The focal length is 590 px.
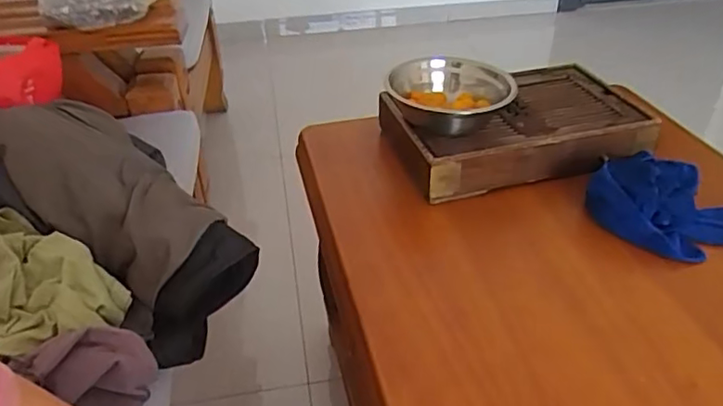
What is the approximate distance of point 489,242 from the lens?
0.675m

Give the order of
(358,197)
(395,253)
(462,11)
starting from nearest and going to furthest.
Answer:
1. (395,253)
2. (358,197)
3. (462,11)

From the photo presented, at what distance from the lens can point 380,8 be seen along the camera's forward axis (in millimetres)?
2379

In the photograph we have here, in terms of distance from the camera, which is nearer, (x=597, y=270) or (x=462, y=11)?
(x=597, y=270)

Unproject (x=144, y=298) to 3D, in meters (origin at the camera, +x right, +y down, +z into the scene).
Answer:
(-0.228, 0.100, 0.614)

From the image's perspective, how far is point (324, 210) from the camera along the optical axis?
766 mm

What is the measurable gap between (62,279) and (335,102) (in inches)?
68.19

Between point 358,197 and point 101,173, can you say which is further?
point 358,197

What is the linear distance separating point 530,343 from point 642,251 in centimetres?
18.9

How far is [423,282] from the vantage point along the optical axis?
24.98 inches

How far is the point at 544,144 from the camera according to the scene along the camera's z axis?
718 mm

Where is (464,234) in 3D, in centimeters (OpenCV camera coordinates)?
(12.2, 3.8, 69.3)

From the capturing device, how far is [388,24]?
97.14 inches

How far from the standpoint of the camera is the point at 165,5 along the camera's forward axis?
3.434 feet

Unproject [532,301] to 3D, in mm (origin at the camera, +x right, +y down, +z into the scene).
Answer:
(171, 99, 591)

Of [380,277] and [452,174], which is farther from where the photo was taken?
[452,174]

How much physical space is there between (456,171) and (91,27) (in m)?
0.643

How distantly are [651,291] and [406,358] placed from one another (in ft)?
0.856

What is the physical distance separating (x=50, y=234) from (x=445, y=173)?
17.52 inches

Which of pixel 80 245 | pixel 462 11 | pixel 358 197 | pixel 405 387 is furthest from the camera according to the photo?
pixel 462 11

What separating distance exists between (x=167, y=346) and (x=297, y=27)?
205.9cm

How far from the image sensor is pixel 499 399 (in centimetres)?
50.6

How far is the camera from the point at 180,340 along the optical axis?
566 millimetres
